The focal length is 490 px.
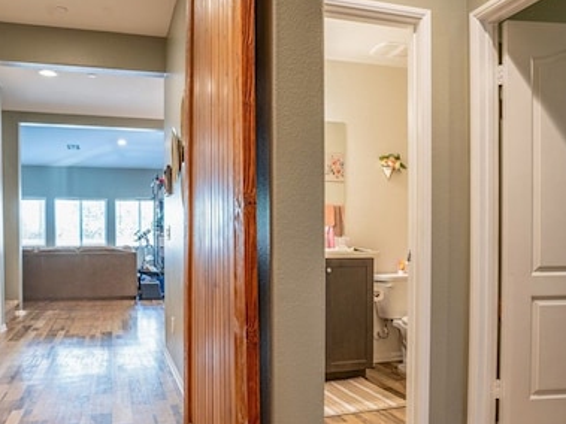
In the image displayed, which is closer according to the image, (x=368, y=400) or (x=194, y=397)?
(x=194, y=397)

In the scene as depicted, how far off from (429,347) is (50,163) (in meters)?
11.1

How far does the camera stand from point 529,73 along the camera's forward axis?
2.55 m

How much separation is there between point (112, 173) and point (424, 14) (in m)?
10.9

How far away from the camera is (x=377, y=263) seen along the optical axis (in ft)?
13.6

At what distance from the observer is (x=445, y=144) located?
251 cm

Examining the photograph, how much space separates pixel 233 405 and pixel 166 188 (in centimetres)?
285

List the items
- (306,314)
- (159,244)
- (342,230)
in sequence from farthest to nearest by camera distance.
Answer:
(159,244)
(342,230)
(306,314)

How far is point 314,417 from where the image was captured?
146 centimetres

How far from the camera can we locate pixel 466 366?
247cm

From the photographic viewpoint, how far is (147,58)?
4.35 meters

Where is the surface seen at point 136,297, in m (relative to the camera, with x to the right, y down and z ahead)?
(-2.53, 1.49, 8.29)

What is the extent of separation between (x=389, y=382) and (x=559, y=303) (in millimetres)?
1391

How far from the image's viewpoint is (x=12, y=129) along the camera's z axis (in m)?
6.62

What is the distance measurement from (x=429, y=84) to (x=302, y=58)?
1.18 meters

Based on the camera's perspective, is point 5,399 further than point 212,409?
Yes

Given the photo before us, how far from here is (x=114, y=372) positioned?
12.1ft

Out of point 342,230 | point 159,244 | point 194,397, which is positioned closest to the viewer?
point 194,397

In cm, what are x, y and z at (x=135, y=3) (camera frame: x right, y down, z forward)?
(-109, -152, 372)

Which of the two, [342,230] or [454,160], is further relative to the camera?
[342,230]

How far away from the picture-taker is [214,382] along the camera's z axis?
1836 millimetres

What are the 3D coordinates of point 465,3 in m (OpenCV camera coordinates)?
(0.90, -1.02, 2.59)

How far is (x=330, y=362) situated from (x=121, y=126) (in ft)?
16.3
